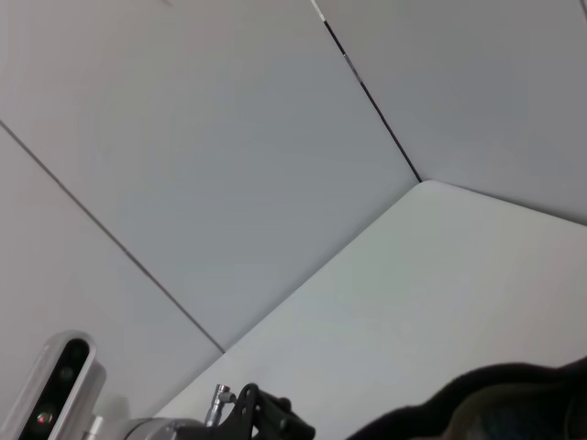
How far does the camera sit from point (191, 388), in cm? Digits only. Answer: 77.9
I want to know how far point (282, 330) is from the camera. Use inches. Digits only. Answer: 29.7
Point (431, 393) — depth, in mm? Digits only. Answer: 533
